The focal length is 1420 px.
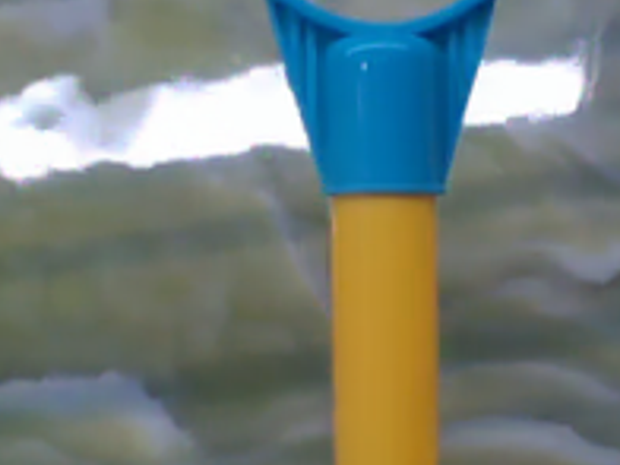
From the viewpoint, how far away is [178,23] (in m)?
0.393

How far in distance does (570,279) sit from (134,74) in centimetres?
13.0

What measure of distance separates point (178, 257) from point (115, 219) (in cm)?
2.0

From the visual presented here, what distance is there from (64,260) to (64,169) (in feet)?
0.084

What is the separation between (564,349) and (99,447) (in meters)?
0.118

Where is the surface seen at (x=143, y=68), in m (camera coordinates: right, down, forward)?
(-0.045, -0.045, 0.390)

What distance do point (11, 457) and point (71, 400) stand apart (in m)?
0.020

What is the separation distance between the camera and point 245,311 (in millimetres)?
365

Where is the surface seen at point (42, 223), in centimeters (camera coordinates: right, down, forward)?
(-6.9, -0.3, 37.8)

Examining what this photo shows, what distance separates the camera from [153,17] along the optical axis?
0.395 meters

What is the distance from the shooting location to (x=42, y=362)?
36.6cm

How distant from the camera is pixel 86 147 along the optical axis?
0.384m

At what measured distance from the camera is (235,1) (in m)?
0.394

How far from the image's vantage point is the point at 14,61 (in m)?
0.394

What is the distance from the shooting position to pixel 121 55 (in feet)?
1.285

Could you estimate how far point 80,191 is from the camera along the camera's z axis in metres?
0.380

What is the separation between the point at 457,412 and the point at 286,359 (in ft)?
0.148

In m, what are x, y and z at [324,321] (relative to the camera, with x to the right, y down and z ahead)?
(0.004, 0.022, 0.362)
